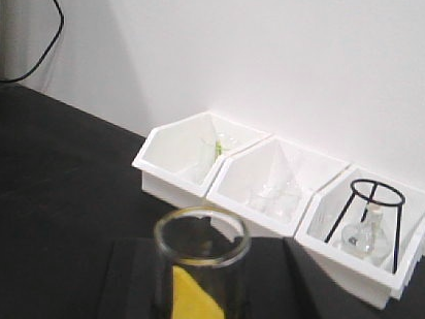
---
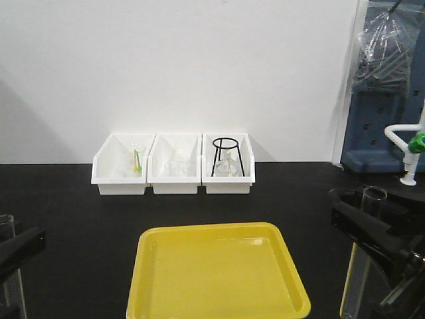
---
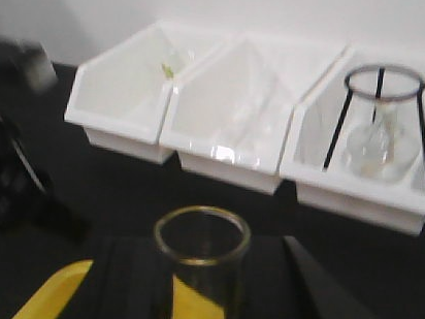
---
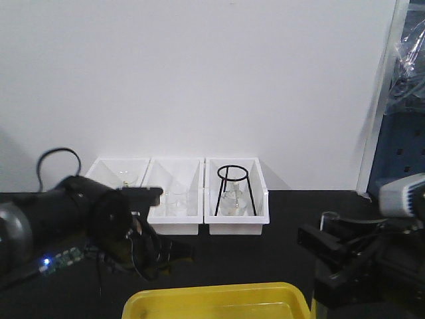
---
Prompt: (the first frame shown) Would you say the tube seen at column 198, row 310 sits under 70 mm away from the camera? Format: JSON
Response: {"result": false}

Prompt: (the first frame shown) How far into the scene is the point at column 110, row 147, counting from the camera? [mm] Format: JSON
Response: {"result_mm": 1094}

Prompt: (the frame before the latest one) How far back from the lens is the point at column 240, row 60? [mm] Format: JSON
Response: {"result_mm": 731}

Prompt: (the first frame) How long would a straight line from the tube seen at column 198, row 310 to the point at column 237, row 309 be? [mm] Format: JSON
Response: {"result_mm": 7}

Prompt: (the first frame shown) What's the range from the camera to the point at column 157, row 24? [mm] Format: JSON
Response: {"result_mm": 1089}

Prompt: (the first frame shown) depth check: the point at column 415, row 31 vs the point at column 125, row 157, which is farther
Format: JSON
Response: {"result": "point at column 125, row 157"}

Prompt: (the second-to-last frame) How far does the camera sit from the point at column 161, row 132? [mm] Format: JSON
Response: {"result_mm": 627}

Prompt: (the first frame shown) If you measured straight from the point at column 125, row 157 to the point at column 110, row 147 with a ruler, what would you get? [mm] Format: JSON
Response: {"result_mm": 53}

